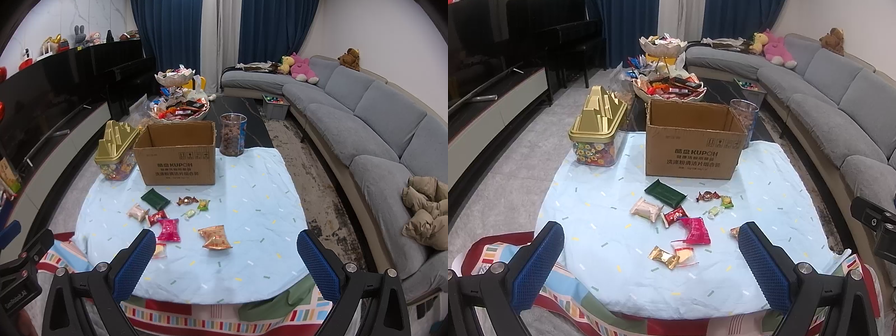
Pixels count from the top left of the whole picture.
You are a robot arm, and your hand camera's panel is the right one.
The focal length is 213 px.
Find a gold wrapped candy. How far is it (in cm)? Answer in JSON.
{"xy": [663, 257], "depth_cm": 37.4}
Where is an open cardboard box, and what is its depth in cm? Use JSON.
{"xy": [692, 148], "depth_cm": 48.6}
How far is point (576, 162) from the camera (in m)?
0.582
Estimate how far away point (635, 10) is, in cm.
218.9
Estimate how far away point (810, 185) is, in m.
1.098
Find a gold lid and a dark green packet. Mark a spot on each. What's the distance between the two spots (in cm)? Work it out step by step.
Gold lid: at (598, 126), depth ≈ 51.4 cm
Dark green packet: at (665, 192), depth ≈ 50.2 cm
Gap across the image ≈ 23.0 cm
Depth gap = 51.4 - 50.2 = 1.2 cm
Distance = sqrt(gap across the image^2 + depth gap^2) = sqrt(23.0^2 + 1.2^2) = 23.0 cm
